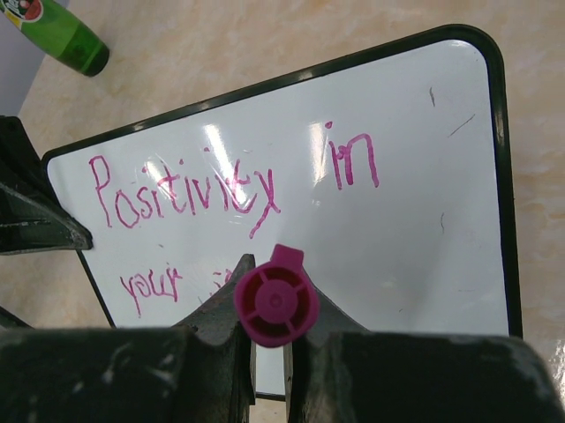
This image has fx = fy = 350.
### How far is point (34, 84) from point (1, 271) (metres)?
The distance is about 0.350 m.

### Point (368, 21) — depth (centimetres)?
33.7 cm or so.

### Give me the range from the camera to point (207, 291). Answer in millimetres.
About 237 mm.

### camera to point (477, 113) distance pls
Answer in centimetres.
It's 14.1 cm away.

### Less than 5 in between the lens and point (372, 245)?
no

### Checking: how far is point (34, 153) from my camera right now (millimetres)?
Estimated at 280 mm.

